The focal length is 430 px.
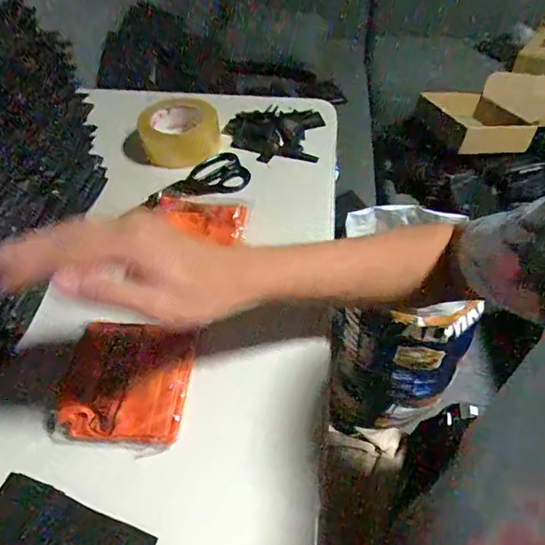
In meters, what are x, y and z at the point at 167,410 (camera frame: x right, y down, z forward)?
(-0.095, 0.126, 0.394)

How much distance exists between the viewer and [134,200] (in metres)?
0.67

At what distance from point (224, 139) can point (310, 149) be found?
0.14 metres

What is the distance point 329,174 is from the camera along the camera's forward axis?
654mm

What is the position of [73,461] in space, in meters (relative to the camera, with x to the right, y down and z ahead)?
(-0.176, 0.168, 0.384)

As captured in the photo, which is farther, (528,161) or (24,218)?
(528,161)

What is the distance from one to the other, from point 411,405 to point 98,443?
0.78 m

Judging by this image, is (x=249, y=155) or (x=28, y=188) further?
(x=249, y=155)

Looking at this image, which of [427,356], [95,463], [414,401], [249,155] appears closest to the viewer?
[95,463]

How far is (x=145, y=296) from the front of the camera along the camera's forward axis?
0.28 metres

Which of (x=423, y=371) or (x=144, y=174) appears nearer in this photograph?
(x=144, y=174)

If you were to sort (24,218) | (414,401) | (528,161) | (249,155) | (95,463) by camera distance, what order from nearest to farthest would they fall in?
(95,463) < (24,218) < (249,155) < (414,401) < (528,161)

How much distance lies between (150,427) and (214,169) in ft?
1.27

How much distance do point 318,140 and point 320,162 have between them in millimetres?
59

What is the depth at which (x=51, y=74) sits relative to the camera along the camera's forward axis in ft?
1.62

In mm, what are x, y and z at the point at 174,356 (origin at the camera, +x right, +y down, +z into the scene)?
(-97, 83, 427)

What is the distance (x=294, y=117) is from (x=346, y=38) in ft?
0.49

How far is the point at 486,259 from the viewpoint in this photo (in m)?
0.36

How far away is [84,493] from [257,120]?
21.58 inches

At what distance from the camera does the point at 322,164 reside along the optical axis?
0.65 m

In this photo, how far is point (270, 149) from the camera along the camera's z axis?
658 mm

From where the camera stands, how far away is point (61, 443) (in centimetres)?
39.6

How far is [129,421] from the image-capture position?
392mm
